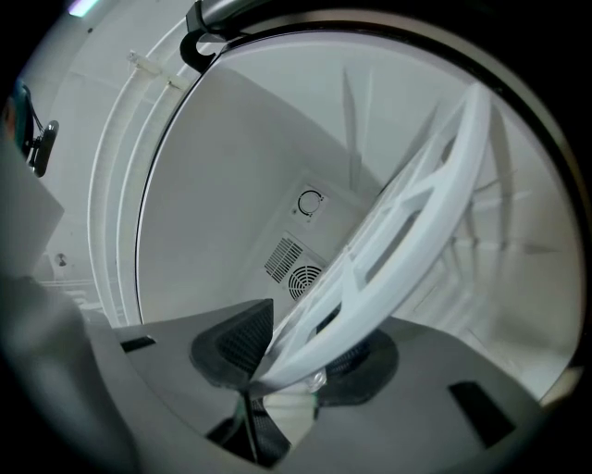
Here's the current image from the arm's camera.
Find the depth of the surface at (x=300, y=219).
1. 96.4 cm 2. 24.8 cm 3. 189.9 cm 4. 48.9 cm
2

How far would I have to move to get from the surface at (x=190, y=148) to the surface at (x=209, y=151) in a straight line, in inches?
0.7 in

